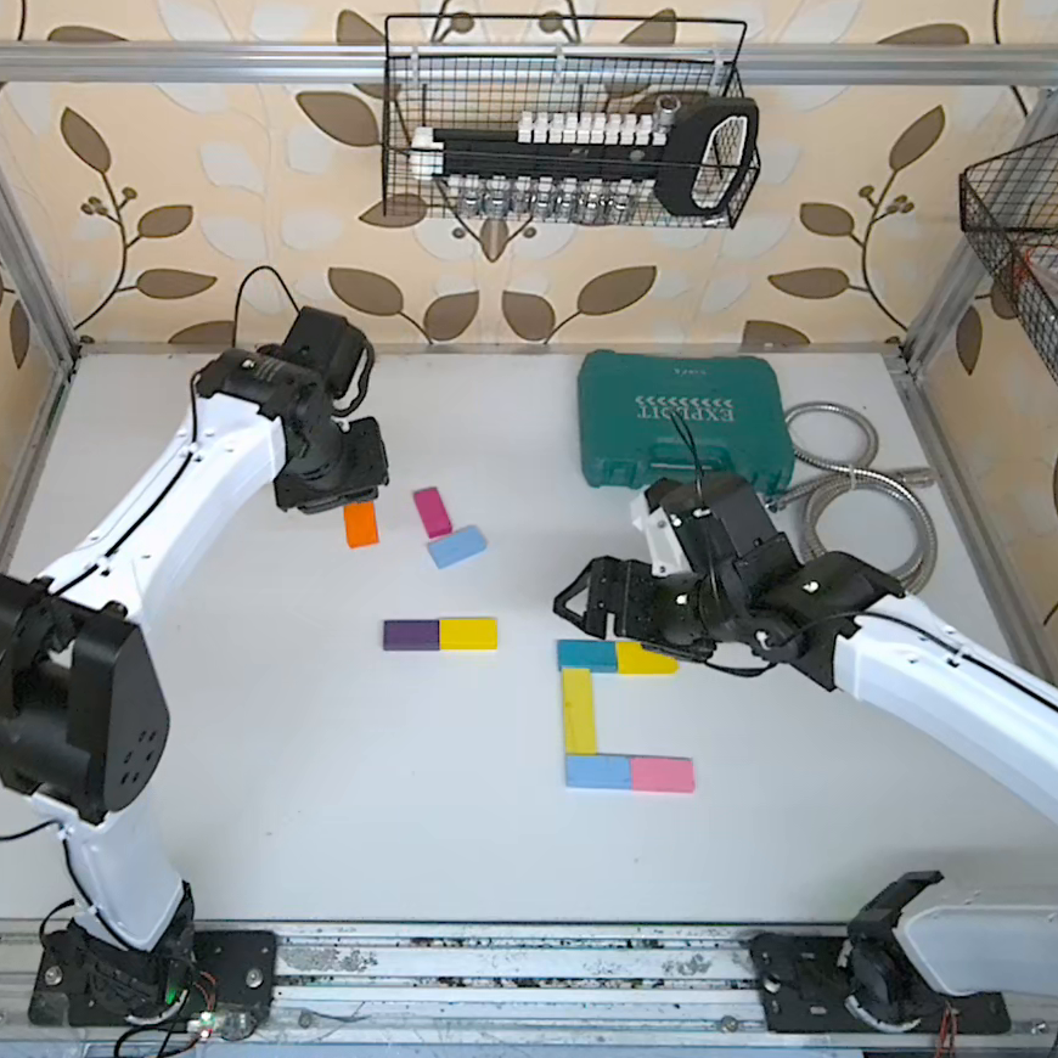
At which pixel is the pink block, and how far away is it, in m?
(651, 774), 0.852 m
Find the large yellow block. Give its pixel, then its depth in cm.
(472, 632), 94.6 cm
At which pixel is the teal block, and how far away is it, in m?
(569, 656), 0.954 m
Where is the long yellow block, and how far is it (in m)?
(580, 684), 0.919 m
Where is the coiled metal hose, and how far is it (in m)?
(873, 513), 1.047 m
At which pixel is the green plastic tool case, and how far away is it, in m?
(647, 420), 1.090 m
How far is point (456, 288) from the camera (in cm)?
119.7
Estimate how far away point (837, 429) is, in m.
1.133
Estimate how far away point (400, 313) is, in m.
1.229
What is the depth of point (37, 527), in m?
1.075
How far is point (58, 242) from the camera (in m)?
1.146
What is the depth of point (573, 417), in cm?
114.2
